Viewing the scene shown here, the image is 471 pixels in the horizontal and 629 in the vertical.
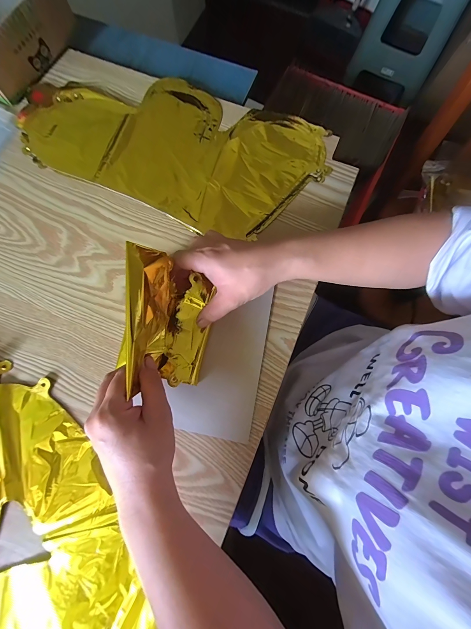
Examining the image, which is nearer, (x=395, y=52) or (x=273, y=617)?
(x=273, y=617)

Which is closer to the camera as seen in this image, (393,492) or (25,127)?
(393,492)

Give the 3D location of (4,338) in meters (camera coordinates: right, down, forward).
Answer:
(-0.298, 0.030, 0.337)

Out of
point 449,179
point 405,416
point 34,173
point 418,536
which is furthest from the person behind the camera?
point 449,179

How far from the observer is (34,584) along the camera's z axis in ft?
0.891

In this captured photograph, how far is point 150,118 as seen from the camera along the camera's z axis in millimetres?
395

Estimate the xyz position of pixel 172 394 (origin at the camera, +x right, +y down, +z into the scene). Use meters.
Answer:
(-0.075, 0.095, 0.312)

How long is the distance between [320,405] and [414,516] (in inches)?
7.15

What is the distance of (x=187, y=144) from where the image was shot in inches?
15.40

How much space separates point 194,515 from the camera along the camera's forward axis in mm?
287

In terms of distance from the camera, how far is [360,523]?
0.606 feet

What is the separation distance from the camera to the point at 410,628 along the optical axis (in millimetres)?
150

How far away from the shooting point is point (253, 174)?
37.7cm

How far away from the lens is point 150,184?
0.373m

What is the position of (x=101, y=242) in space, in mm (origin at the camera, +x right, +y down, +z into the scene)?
(-186, -100, 363)

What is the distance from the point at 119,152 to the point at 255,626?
0.547 m

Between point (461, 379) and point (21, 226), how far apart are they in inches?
20.59

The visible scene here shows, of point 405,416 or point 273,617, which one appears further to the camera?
point 273,617

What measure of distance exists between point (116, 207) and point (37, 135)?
0.557 feet

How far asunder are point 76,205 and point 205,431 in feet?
1.172

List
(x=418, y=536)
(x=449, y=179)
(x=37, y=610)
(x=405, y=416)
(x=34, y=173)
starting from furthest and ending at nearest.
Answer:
(x=449, y=179), (x=34, y=173), (x=37, y=610), (x=405, y=416), (x=418, y=536)

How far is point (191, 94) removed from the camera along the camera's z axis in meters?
0.412

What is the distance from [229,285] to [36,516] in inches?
12.94
